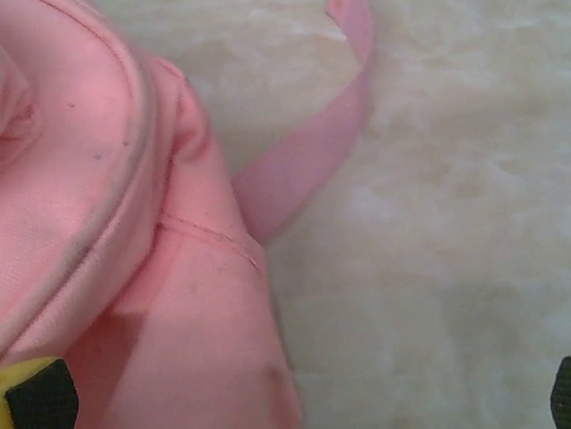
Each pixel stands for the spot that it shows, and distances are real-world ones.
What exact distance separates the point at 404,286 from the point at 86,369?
0.10 m

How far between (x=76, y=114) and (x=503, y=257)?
0.488 ft

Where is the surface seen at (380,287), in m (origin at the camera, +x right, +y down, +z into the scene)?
(0.034, 0.026, 0.173)

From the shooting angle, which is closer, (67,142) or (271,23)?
(67,142)

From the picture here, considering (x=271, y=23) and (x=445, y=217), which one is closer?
(x=445, y=217)

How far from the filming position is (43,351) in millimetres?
104

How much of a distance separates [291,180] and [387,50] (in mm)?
94

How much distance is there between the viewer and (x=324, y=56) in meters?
0.25

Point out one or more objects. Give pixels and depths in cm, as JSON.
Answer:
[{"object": "loose strap", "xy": [313, 136], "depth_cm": 21.7}]

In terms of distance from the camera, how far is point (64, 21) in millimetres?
158

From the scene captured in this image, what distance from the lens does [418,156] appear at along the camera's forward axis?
20.4 cm

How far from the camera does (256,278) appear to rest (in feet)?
0.46

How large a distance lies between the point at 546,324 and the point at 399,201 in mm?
68

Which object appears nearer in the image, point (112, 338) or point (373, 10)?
point (112, 338)

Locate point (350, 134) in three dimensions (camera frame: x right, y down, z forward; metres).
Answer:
(0.029, -0.036, 0.215)

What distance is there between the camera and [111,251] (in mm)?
121

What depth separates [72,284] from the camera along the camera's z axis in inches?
4.40

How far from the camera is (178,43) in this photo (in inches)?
10.40
